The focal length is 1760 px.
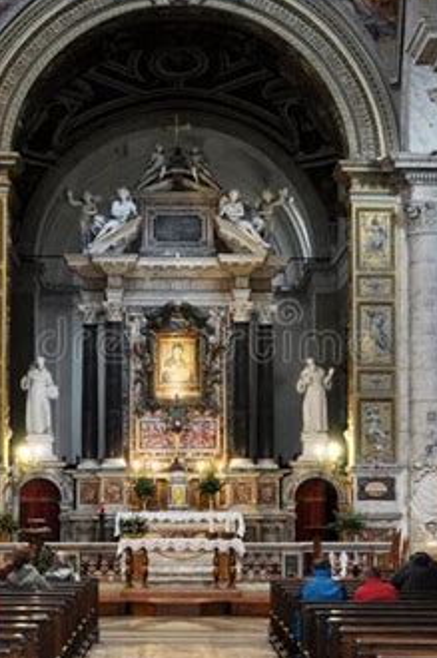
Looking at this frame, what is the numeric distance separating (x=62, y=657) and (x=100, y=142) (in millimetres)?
23325

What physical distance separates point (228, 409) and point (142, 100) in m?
6.98

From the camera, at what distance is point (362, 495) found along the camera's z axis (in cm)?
2968

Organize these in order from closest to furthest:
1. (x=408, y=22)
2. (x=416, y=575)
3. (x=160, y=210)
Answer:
(x=416, y=575)
(x=408, y=22)
(x=160, y=210)

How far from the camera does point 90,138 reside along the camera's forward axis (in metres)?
37.1

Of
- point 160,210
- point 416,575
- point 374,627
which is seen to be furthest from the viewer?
point 160,210

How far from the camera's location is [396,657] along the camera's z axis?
905 centimetres

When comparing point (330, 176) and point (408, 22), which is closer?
point (408, 22)

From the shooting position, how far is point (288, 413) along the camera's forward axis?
121 ft

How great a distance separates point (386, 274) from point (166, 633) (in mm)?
10414

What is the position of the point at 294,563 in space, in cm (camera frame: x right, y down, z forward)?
(120, 371, 2783)

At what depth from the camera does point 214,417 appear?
34468mm

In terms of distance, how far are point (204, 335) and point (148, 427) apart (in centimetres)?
212

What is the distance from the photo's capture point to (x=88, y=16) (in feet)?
100

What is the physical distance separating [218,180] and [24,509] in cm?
889

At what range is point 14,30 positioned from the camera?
30.0 meters

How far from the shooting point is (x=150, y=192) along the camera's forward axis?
35.2 m

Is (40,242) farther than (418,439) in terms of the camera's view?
Yes

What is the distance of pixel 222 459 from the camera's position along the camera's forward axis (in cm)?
3391

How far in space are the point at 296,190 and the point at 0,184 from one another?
9303 mm

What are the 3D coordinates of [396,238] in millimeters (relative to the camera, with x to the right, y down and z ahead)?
(3028, -1548, 29978)

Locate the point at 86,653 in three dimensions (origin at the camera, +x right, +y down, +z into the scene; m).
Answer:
(-1.37, 3.38, 18.31)

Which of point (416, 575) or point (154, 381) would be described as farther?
point (154, 381)
